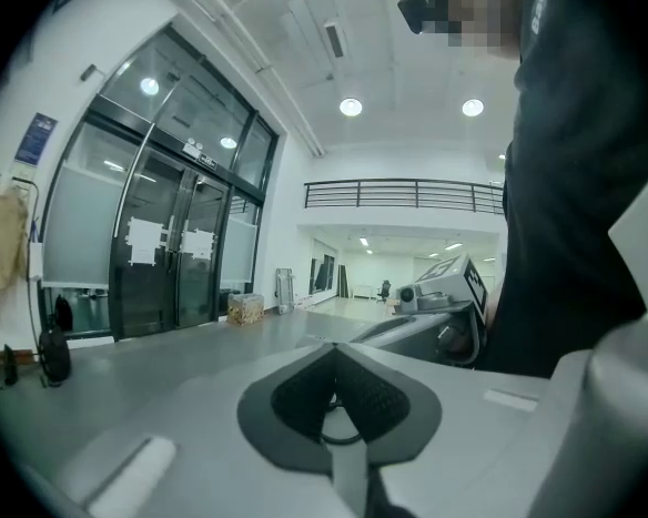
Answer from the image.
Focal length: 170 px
[request] Length of the straight line joining the point at (443,146) and the point at (402,217) (m)?
[reply] 2.66
[request] Find the distance between the point at (402,217) and the camera. Use m.
[reply] 3.70
[request] Work out how far the point at (370,171) is from the camera's viewpoint. Use m.
[reply] 4.23
[request] 11 m: is the point at (291,254) farther than that from the camera? True or false?
[reply] false
